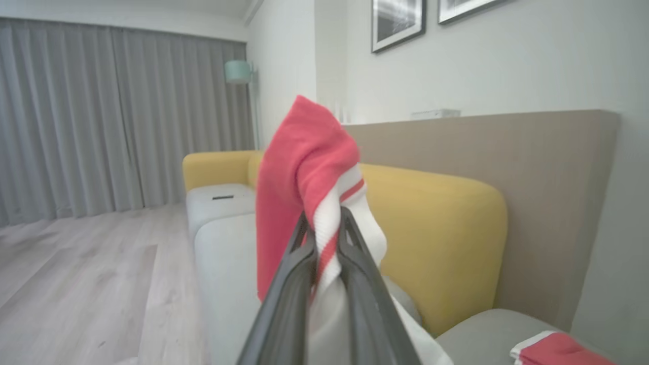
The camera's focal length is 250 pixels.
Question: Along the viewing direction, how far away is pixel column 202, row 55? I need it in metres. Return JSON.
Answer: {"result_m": 3.14}

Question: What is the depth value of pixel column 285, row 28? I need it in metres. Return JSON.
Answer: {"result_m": 2.18}

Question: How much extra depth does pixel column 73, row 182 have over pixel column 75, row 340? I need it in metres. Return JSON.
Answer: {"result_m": 1.68}

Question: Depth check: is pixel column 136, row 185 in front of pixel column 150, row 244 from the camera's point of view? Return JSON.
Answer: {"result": false}

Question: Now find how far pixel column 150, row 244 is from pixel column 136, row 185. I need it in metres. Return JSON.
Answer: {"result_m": 1.43}

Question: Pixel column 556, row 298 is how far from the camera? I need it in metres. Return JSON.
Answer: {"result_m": 0.72}

